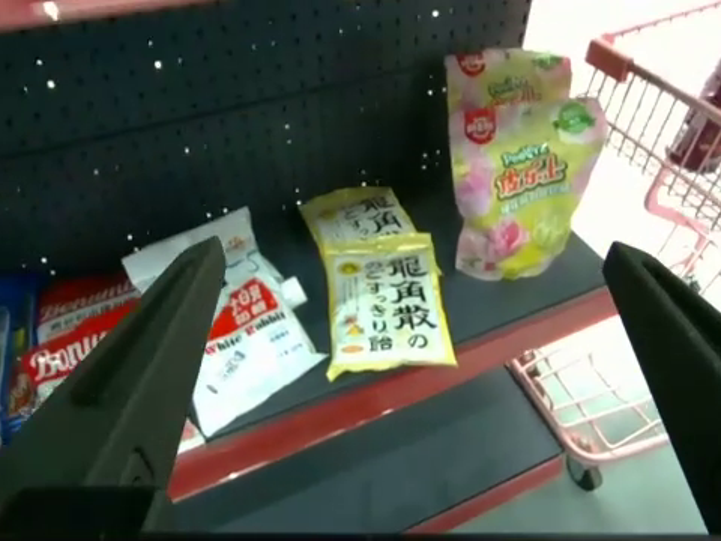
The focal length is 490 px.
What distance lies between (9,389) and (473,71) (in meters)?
0.61

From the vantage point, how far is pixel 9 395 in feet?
1.61

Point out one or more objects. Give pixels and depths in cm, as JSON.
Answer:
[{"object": "red panel", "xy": [244, 311], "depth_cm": 51.9}]

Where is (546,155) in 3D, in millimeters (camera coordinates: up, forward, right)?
(121, 513, 196)

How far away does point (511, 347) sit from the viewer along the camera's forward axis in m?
0.56

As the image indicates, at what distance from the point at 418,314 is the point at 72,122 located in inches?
15.99

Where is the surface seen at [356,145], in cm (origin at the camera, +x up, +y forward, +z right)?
(16.6, 66.1, -0.4)

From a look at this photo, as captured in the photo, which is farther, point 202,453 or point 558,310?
point 558,310

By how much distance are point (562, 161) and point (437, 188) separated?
222 millimetres

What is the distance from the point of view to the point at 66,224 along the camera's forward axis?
57.8cm

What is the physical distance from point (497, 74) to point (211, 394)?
19.64 inches

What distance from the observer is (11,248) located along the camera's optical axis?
1.866ft

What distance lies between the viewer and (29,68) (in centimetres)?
46.7

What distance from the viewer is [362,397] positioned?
0.50 meters

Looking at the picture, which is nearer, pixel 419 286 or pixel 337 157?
pixel 419 286

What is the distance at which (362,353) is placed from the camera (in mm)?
498

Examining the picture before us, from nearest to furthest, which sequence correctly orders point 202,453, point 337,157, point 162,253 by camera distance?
1. point 202,453
2. point 162,253
3. point 337,157

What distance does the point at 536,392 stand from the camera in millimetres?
895
